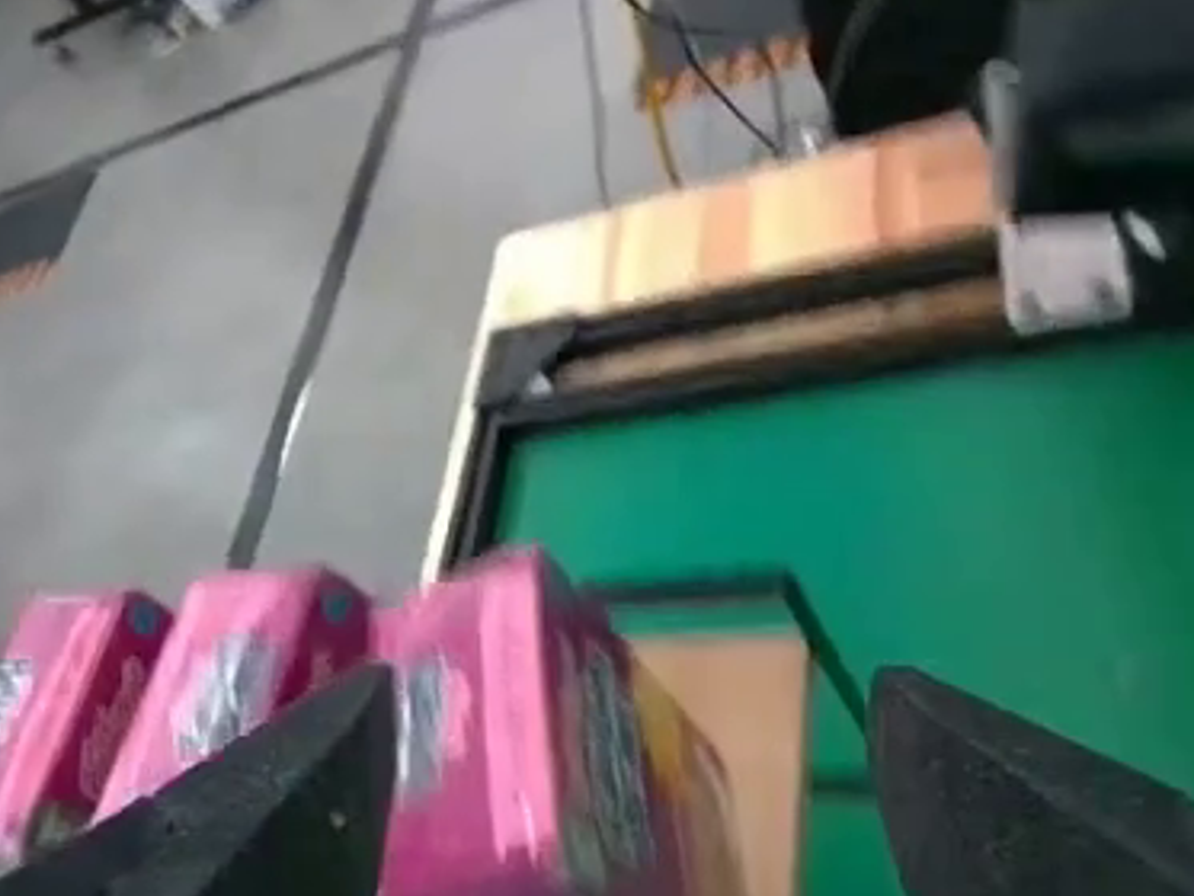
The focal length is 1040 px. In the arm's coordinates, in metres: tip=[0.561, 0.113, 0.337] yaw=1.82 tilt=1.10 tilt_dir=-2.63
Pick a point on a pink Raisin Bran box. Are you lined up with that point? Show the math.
Pink Raisin Bran box: at (14, 795)
Where the gripper would land if it went straight down: below the picture
Gap right in the picture ≈ -0.182 m
Gap up in the picture ≈ 0.052 m
Picture right, in the arm's axes = (cos(yaw), sin(yaw)) = (cos(1.82), sin(1.82)) = (-0.247, 0.969)
Picture up, in the arm's axes = (-sin(yaw), cos(yaw)) = (-0.969, -0.247)
Move = gap right · picture right + gap up · picture up = -0.182 · (-0.247, 0.969) + 0.052 · (-0.969, -0.247) = (-0.005, -0.189) m
Goal = tip + move = (0.561, 0.113) + (-0.005, -0.189) = (0.556, -0.076) m
Length of the move = √((-0.005)² + (-0.189)²) = 0.189 m
Lined up (within 0.02 m)? 0.189 ≥ 0.02, so no
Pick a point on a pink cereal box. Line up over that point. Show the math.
Pink cereal box: at (564, 888)
Where the gripper would land if it went straight down: below the picture
Gap right in the picture ≈ -0.042 m
Gap up in the picture ≈ 0.012 m
Picture right, in the arm's axes = (cos(yaw), sin(yaw)) = (cos(1.82), sin(1.82)) = (-0.247, 0.969)
Picture up, in the arm's axes = (-sin(yaw), cos(yaw)) = (-0.969, -0.247)
Move = gap right · picture right + gap up · picture up = -0.042 · (-0.247, 0.969) + 0.012 · (-0.969, -0.247) = (-0.001, -0.044) m
Goal = tip + move = (0.561, 0.113) + (-0.001, -0.044) = (0.560, 0.069) m
Length of the move = √((-0.001)² + (-0.044)²) = 0.044 m
Lined up already (within 0.02 m)? 0.044 ≥ 0.02, so no
